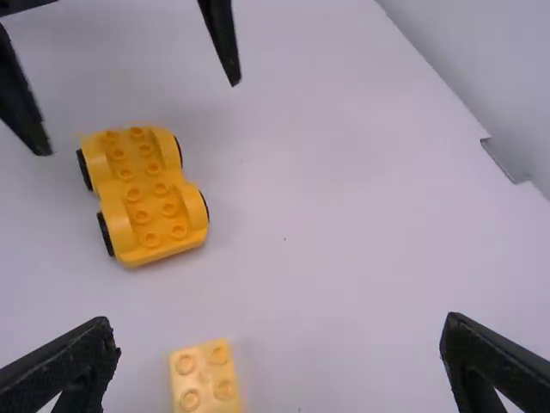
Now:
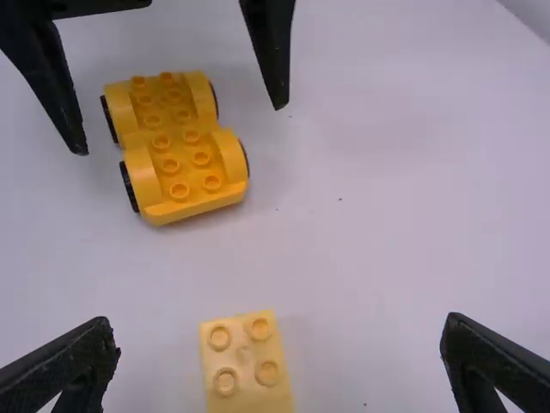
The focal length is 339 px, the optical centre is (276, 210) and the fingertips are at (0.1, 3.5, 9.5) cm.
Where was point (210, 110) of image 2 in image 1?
[175, 164]
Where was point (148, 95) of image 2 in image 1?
[120, 149]
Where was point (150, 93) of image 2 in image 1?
[123, 147]
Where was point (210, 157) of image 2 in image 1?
[177, 208]
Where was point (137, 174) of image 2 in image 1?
[114, 224]
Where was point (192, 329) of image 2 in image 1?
[161, 357]
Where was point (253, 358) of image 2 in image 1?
[212, 378]
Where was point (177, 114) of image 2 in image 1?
[147, 168]
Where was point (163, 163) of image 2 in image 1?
[136, 214]
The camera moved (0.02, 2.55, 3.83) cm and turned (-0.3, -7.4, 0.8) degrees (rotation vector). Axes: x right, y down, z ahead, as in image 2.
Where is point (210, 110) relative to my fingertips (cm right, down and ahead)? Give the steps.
Same point in image 1: (175, 164)
Lens distortion: small
Corrected for the turn = (175, 164) rotated by (0.3, 7.4, -0.8) degrees = (220, 165)
Parallax in y = 165 - 110 = 55 px
Pixels from centre = 165 - 210 = -45 px
Depth = (focal length * move down - pixels from centre * move ahead) / parallax = (339 * 2.55 - (-45) * 3.83) / 55 = (864.45 - (-172.35)) / 55 = 1036.8 / 55 = 18.9 cm
Right of the camera = (x - centre x) * depth / focal length = (210 - 276) * 18.9 / 339 = -3.7 cm
Down from the camera = (y - centre y) * depth / focal length = (110 - 210) * 18.9 / 339 = -5.6 cm
From the fingertips = (right, down, depth) - fingertips = (-3.7, -5.6, 18.9) - (0.1, 3.5, 9.5) = (-3.8, -9.1, 9.4) cm
Would the fingertips close on that exact spot? no
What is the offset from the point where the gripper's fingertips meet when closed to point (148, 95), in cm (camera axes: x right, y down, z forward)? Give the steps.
Same point in image 1: (120, 149)
Lens distortion: small
Corrected for the turn = (120, 149) rotated by (0.3, 7.4, -0.8) degrees = (169, 152)
Parallax in y = 152 - 95 = 57 px
Pixels from centre = 152 - 210 = -58 px
Depth = (focal length * move down - pixels from centre * move ahead) / parallax = (339 * 2.55 - (-58) * 3.83) / 57 = (864.45 - (-222.14)) / 57 = 1086.59 / 57 = 19.1 cm
Right of the camera = (x - centre x) * depth / focal length = (148 - 276) * 19.1 / 339 = -7.2 cm
Down from the camera = (y - centre y) * depth / focal length = (95 - 210) * 19.1 / 339 = -6.5 cm
From the fingertips = (right, down, depth) - fingertips = (-7.2, -6.5, 19.1) - (0.1, 3.5, 9.5) = (-7.3, -10.0, 9.6) cm
Would the fingertips close on that exact spot? no
